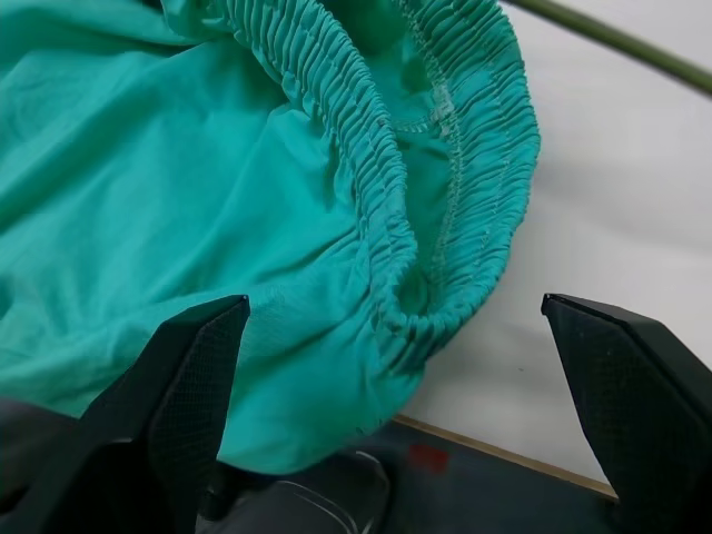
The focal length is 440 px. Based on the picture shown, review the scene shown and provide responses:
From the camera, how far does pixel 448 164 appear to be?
127 mm

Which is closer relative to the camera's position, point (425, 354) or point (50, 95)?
point (425, 354)

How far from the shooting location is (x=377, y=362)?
102mm

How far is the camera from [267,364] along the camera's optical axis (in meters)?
0.120

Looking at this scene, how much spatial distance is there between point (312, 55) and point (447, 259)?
0.217 ft

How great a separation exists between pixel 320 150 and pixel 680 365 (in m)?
0.107

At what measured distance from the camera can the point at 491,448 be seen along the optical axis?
0.133 metres

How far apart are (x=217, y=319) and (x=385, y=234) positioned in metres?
0.041

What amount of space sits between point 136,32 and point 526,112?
145 mm

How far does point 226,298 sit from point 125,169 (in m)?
0.094

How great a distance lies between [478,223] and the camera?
0.110m

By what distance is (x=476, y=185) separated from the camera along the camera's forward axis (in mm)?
117

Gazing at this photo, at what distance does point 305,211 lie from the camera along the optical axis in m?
0.141

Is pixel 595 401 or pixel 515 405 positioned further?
pixel 515 405

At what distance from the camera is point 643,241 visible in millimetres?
148

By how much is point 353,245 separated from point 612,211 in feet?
0.312

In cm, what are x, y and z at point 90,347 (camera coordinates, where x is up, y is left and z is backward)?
(-2.5, 8.0, -13.5)

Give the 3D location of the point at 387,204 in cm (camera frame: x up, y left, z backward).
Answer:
(1.4, -0.9, -10.1)

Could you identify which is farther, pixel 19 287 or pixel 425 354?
pixel 19 287

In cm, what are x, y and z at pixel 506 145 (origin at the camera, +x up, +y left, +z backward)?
(3.2, -4.1, -11.5)

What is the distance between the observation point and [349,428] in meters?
0.111
